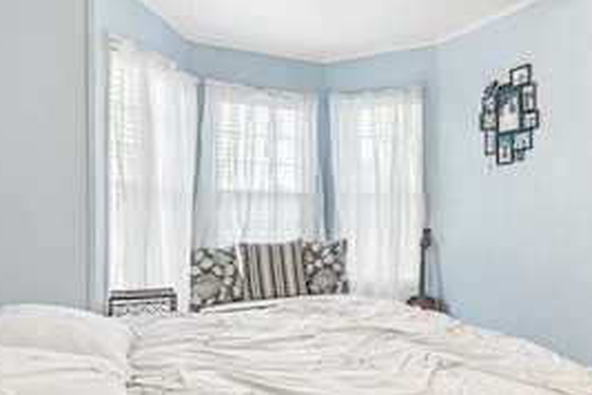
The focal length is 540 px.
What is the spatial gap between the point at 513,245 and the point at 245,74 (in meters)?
2.51

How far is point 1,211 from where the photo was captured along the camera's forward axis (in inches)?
110

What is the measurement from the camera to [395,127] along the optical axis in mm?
4312

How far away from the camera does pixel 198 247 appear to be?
419 cm

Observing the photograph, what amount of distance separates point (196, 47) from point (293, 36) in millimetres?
748

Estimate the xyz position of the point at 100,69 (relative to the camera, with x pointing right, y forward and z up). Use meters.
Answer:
(-0.97, 3.34, 0.69)

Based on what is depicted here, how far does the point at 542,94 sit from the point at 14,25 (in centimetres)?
270

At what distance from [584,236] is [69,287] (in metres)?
2.61

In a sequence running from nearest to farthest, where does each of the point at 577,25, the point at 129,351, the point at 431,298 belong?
the point at 129,351
the point at 577,25
the point at 431,298

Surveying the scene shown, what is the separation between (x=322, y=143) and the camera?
4748 mm

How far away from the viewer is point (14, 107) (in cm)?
284

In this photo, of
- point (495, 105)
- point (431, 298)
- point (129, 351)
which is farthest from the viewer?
point (431, 298)

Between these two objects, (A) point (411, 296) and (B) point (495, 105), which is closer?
(B) point (495, 105)

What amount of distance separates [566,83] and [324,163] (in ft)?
7.44

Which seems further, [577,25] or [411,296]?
[411,296]

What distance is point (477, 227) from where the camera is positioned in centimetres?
369

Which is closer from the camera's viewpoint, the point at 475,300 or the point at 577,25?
the point at 577,25

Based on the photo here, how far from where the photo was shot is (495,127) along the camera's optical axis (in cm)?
349

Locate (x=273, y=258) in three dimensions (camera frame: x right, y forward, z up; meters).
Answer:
(-0.09, 3.97, -0.43)

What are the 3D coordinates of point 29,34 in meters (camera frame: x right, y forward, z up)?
(-1.11, 2.87, 0.73)

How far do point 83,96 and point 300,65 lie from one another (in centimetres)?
218

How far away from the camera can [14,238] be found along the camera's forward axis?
2.82 m

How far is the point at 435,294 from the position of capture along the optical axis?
4.20 meters
